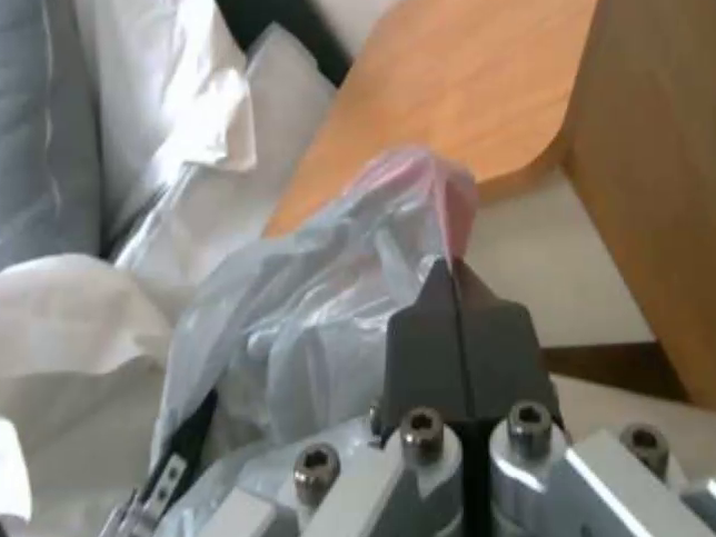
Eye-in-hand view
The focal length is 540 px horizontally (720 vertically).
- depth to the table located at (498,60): 41.7cm
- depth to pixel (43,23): 65.4cm
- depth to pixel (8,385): 42.7cm
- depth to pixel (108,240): 76.2cm
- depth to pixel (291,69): 78.8cm
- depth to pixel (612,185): 34.0cm
